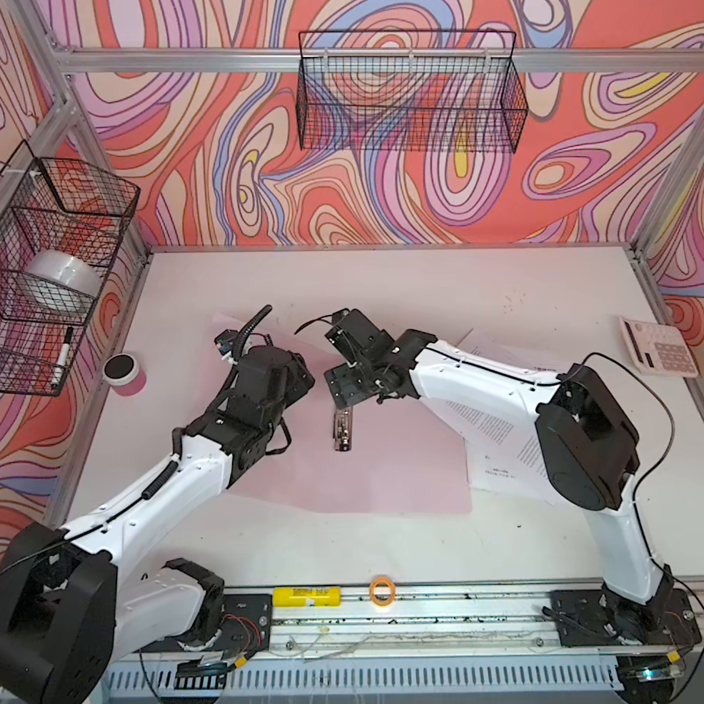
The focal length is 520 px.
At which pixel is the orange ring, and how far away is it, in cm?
(386, 581), 77.5 cm
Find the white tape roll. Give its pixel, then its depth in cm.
(57, 270), 73.5 cm
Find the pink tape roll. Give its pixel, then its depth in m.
(120, 370), 0.953 m
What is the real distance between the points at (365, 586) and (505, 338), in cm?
54.8
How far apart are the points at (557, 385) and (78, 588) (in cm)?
46.5
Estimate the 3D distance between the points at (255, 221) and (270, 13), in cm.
46.1
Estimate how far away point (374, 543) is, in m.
0.826
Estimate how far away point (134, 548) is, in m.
0.463
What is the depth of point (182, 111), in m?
1.014
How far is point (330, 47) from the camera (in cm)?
93.0
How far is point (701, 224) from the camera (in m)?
1.067
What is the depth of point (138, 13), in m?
0.874
